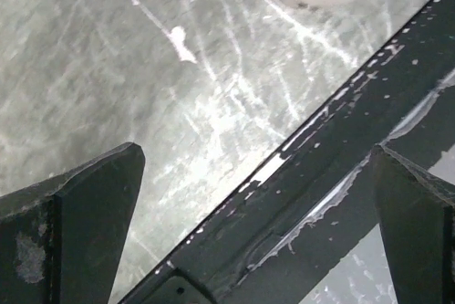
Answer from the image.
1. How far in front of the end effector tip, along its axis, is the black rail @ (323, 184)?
Looks like 9 cm.
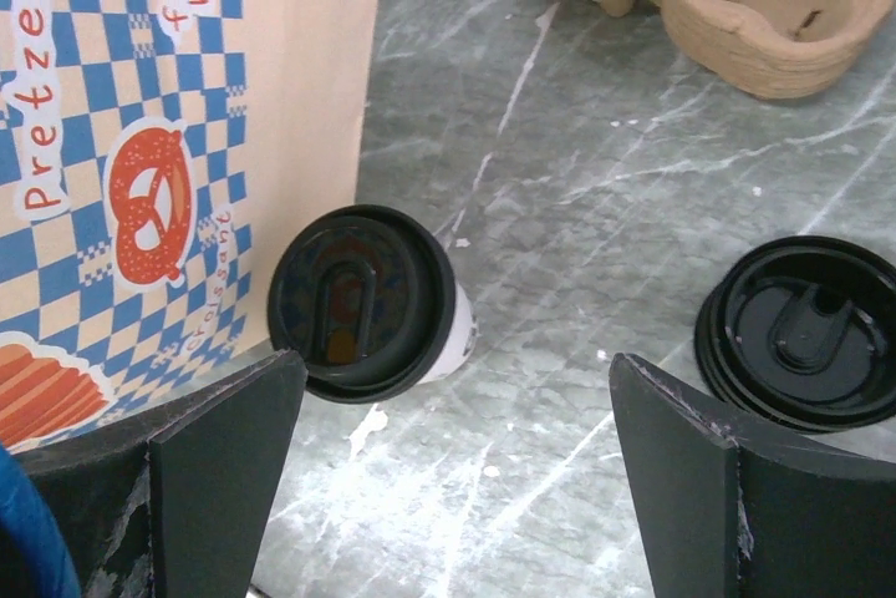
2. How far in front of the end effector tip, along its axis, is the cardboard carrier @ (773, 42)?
Looks like 17 cm.
